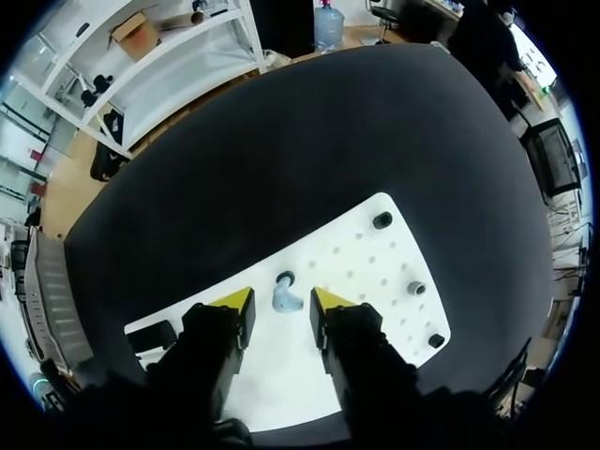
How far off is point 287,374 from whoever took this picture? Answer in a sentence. From where the picture was taken, point 287,374 is about 0.121 meters away.
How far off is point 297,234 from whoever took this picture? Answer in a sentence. From where the picture was taken, point 297,234 is about 0.148 meters away.
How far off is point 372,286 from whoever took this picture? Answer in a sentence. From where the picture was taken, point 372,286 is about 0.131 meters away.
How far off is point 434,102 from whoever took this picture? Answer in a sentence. From where the picture was taken, point 434,102 is about 0.164 meters away.
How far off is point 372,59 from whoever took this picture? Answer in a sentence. From where the picture was taken, point 372,59 is about 0.184 meters away.
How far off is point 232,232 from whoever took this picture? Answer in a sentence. From where the picture was taken, point 232,232 is about 0.152 meters away.
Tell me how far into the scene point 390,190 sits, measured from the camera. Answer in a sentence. The image puts point 390,190 at a depth of 0.148 meters.
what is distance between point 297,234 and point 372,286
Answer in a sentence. The distance of point 297,234 from point 372,286 is about 0.069 meters.
